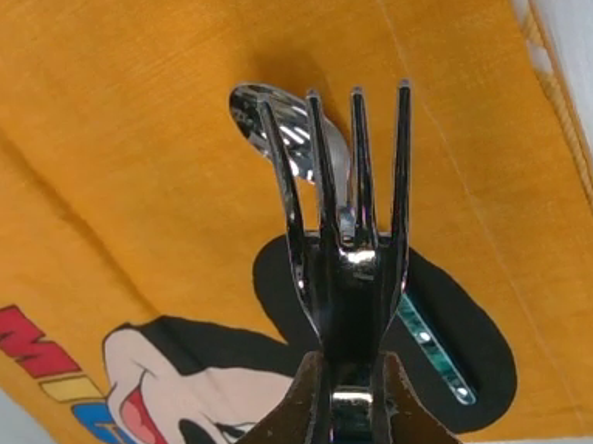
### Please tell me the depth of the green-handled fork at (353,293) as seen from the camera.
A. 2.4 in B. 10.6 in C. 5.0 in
C. 5.0 in

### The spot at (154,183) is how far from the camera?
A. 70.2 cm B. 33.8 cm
B. 33.8 cm

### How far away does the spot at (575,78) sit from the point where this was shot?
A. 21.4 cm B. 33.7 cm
A. 21.4 cm

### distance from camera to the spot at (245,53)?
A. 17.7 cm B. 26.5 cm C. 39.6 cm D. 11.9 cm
B. 26.5 cm

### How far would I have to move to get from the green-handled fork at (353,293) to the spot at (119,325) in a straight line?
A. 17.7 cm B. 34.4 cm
B. 34.4 cm

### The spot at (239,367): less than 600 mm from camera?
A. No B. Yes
B. Yes

